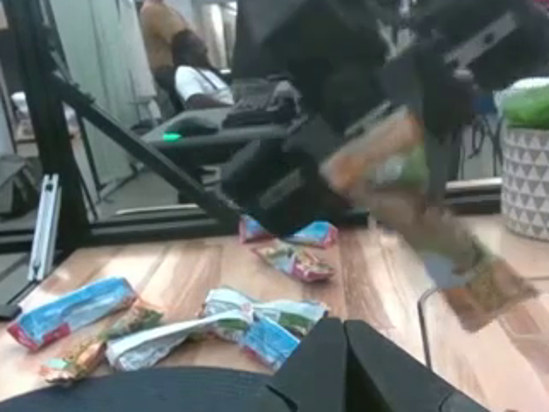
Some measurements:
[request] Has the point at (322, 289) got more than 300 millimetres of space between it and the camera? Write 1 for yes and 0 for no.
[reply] 1
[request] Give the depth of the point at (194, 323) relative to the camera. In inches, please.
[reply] 19.2 inches
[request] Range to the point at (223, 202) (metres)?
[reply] 0.765 metres
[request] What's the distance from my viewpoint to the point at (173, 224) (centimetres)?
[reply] 78.2 centimetres
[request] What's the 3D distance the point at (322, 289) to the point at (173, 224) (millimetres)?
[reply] 293 millimetres
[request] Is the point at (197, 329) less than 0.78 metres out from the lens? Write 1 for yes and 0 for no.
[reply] 1
